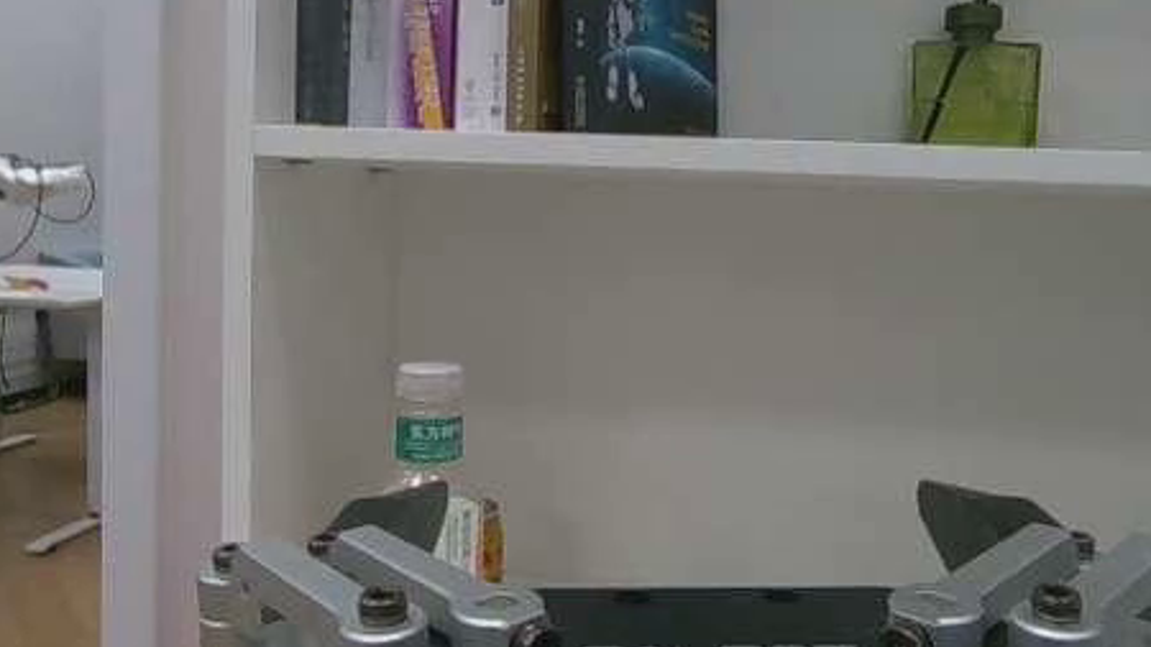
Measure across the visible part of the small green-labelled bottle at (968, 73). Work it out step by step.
Real size ≈ 9.0 cm
Opposite edges: (912, 72), (1040, 76)
Size in pixels = sqrt((1040 - 912)^2 + (76 - 72)^2) = 128 px
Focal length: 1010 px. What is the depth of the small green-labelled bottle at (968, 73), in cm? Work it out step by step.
Depth = focal length * real size / size in pixels = 1010 * 9.0 / 128 = 71.0 cm
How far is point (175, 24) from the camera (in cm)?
84.8
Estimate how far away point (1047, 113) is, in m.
0.760
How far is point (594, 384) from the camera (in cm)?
81.2
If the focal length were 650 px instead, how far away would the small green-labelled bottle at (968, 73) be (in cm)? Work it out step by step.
Depth = focal length * real size / size in pixels = 650 * 9.0 / 128 = 45.7 cm
